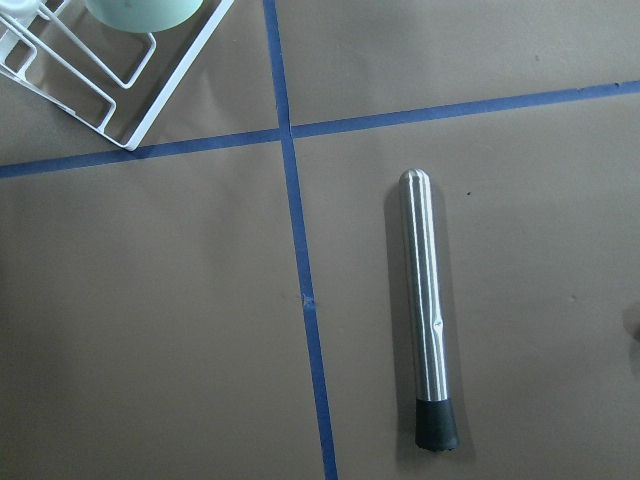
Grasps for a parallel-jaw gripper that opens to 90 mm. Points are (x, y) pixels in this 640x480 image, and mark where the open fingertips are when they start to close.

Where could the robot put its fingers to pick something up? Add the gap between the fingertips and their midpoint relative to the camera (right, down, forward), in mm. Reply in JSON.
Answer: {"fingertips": [[395, 307], [452, 304]], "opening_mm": 45, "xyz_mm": [80, 49, 361]}

